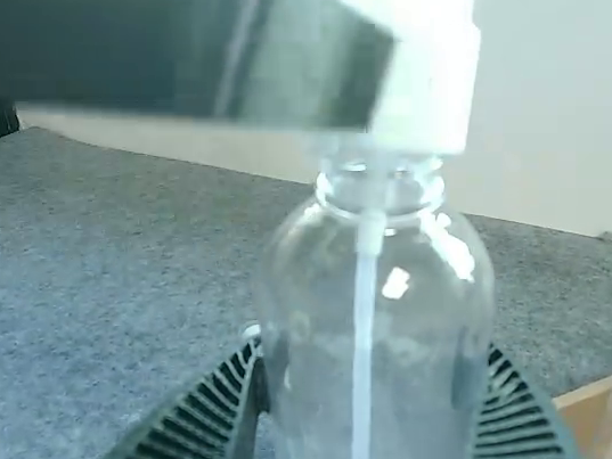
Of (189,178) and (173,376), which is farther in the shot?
(189,178)

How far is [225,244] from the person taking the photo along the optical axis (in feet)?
1.446

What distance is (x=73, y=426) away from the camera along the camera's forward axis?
10.92 inches

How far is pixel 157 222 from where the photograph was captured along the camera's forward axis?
0.480 meters

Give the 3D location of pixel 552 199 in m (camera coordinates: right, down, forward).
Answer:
(0.209, -0.025, 0.429)

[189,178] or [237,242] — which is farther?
[189,178]

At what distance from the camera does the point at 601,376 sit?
28.6 centimetres

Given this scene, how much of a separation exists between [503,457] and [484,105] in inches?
14.53

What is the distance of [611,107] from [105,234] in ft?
1.395

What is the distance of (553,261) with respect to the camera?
1.280 feet

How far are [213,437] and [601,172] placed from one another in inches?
15.69

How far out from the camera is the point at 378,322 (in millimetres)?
111

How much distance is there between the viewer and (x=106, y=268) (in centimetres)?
41.4

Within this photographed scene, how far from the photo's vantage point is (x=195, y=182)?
1.833 ft

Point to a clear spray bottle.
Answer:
(372, 288)

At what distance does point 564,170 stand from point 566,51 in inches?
3.64

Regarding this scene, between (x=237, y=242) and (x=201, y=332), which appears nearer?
(x=201, y=332)

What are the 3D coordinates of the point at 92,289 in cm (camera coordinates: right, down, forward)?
(-15.7, 4.5, 38.9)
